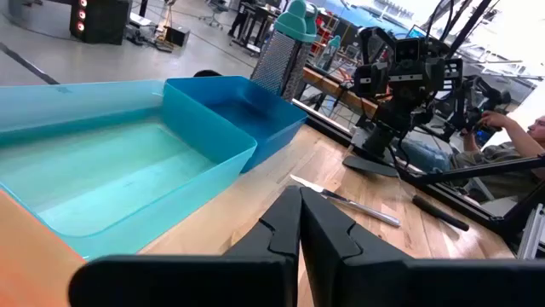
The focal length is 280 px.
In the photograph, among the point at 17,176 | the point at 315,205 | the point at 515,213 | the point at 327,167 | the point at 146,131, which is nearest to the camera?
the point at 315,205

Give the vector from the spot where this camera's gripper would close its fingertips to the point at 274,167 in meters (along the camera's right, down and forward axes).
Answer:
(-0.010, -0.001, 0.321)

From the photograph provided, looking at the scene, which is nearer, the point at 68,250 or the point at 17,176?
the point at 68,250

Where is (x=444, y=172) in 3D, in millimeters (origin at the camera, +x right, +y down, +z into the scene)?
(431, 42, 691)

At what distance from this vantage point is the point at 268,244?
63mm

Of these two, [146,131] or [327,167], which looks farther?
[327,167]

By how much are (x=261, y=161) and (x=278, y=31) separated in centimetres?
30.8

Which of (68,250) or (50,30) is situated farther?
(50,30)

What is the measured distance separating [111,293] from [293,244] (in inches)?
1.50

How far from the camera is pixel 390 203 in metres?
0.49

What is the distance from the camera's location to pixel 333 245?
0.06m

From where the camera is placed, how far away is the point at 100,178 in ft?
0.88

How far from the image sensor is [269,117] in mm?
614

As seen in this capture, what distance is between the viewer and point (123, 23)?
2810 mm

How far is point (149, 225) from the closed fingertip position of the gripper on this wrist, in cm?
17.0

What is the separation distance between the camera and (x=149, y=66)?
255.3 centimetres

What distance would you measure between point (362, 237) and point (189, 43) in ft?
12.96

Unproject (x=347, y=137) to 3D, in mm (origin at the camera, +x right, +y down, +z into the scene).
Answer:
(187, -46, 702)

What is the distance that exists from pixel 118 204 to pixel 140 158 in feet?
0.25

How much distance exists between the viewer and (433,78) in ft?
1.66

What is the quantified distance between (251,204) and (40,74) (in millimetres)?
2226

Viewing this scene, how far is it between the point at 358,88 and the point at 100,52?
262.8cm

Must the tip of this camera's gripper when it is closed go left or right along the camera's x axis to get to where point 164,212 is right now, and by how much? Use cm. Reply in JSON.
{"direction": "left", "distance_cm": 10.5}

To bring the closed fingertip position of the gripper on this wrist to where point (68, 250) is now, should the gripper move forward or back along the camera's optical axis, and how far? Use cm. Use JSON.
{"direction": "forward", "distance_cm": 3.9}

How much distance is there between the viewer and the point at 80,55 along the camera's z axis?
2.22 m

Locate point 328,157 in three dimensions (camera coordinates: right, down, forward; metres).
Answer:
(0.107, 0.003, 0.548)

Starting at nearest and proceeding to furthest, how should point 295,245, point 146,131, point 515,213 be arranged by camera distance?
point 295,245 < point 146,131 < point 515,213
